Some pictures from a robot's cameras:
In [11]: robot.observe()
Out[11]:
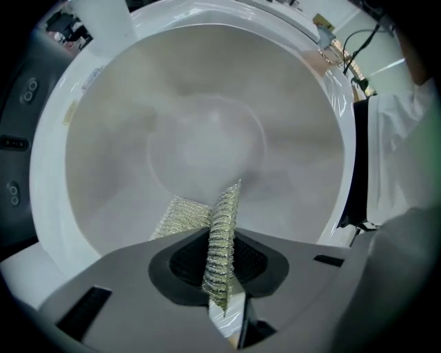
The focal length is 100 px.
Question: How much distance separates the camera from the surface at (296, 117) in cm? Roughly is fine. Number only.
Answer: 14

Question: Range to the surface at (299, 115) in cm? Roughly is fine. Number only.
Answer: 14

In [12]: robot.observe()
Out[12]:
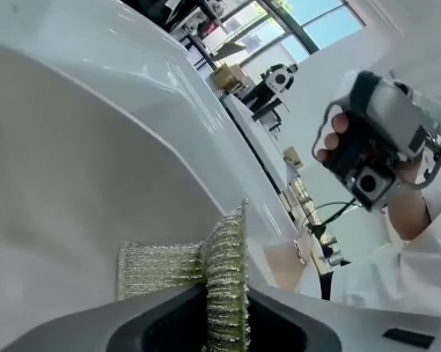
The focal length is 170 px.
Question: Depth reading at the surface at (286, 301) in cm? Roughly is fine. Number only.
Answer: 7

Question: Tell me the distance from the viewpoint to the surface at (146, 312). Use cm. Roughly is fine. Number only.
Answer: 6

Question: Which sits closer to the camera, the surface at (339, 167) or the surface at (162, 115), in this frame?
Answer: surface at (339, 167)

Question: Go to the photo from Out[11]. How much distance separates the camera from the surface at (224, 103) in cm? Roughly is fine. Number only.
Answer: 15

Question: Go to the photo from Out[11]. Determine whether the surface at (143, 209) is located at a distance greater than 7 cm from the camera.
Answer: Yes.

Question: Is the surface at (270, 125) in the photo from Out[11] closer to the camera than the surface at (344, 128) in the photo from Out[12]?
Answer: No.

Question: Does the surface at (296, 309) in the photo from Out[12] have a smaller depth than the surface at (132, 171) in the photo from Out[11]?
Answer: Yes.

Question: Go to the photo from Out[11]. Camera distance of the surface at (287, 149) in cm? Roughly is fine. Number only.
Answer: 15

